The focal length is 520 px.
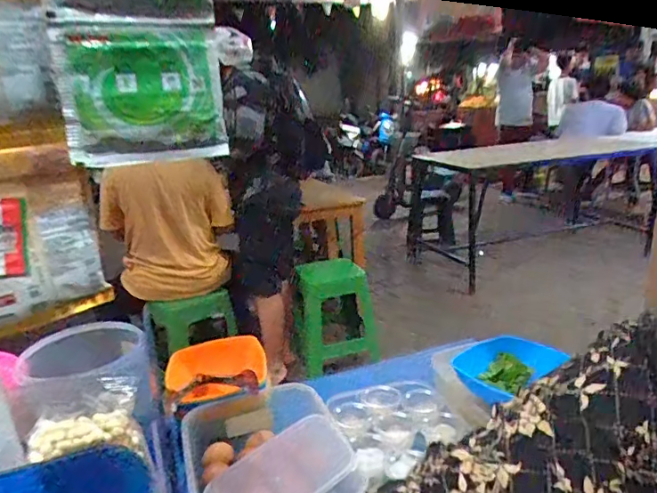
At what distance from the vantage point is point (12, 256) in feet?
1.032

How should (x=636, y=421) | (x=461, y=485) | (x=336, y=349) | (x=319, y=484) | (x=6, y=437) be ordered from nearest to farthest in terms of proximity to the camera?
(x=461, y=485), (x=636, y=421), (x=6, y=437), (x=319, y=484), (x=336, y=349)

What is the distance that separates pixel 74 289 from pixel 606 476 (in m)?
0.322

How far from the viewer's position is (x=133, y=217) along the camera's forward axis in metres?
1.892

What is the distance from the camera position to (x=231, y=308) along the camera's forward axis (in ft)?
7.242

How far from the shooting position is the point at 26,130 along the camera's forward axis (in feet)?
1.034

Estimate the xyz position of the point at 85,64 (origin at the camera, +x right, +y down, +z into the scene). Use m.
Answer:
(-0.146, -0.109, 0.310)

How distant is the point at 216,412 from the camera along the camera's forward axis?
821mm

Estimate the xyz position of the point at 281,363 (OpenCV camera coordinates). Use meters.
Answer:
(-0.217, 0.544, 2.398)

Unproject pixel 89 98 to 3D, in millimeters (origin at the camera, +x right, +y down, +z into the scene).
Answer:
(-145, -90, 314)

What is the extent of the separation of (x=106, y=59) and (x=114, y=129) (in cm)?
4.2

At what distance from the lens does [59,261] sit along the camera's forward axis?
329 mm

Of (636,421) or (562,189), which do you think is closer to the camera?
(636,421)

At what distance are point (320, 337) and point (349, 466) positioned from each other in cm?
187.2

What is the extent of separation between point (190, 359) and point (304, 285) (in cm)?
128.8

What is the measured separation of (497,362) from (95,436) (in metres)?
0.611

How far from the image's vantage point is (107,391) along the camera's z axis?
2.164 ft

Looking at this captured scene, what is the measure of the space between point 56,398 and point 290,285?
160.6cm

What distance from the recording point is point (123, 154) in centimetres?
32.3

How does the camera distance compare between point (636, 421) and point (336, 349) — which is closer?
point (636, 421)

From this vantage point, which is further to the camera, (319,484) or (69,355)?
(69,355)

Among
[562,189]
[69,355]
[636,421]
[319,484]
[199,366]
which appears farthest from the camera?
[199,366]

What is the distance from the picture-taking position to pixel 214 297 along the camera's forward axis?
2.154 meters
